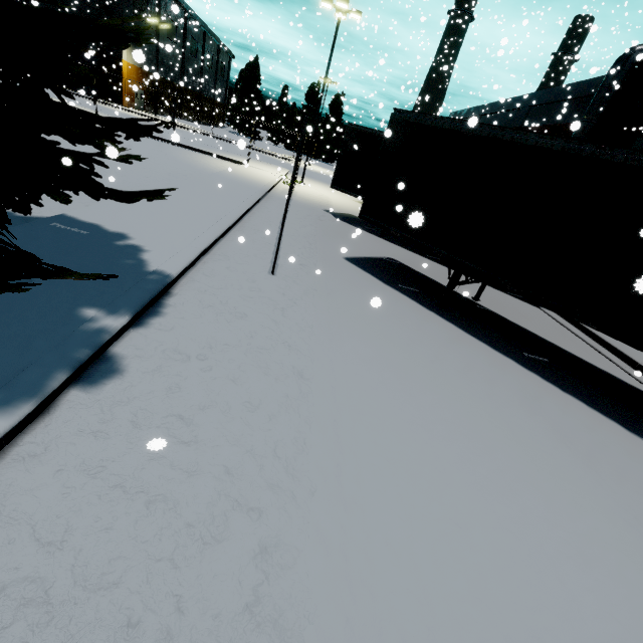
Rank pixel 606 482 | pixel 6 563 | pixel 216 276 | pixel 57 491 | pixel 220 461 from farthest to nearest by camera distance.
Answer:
pixel 216 276 → pixel 606 482 → pixel 220 461 → pixel 57 491 → pixel 6 563

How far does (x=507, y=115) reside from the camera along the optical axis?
2955 centimetres

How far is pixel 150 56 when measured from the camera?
45.4 meters

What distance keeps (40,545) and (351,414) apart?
3041 mm

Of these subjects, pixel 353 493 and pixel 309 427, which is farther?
pixel 309 427

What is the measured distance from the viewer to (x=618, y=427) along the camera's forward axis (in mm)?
5777

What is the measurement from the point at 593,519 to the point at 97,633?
487cm

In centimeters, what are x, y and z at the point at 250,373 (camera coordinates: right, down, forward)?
(-91, 66, 413)

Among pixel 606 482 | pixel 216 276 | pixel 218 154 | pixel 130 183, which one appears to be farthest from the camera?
pixel 218 154

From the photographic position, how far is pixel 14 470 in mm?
2443

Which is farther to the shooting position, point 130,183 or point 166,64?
point 166,64

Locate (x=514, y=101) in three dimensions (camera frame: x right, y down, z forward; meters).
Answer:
(17.13, -19.44, 28.47)

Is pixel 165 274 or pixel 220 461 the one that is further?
pixel 165 274

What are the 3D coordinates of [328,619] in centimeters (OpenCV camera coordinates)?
(5, 212, 229)

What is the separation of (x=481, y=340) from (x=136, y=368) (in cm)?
708

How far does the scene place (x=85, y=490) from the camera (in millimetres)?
2453

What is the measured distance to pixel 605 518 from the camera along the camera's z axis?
3.82m

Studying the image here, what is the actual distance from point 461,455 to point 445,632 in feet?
6.42

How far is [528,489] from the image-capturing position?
3885 mm

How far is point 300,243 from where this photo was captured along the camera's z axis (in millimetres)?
9977

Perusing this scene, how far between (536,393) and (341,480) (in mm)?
4722

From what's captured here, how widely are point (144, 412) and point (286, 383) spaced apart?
5.39 feet

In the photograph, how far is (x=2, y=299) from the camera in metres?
3.84
